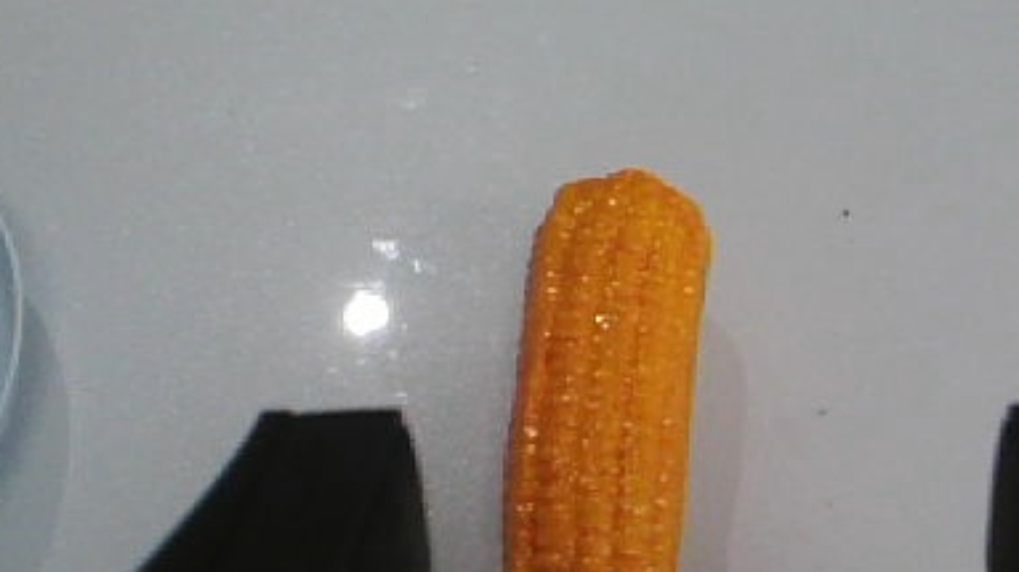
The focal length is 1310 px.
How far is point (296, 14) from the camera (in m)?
0.420
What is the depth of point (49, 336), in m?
0.347
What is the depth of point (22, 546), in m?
0.312
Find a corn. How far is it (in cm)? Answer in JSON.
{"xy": [597, 450], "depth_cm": 29.1}
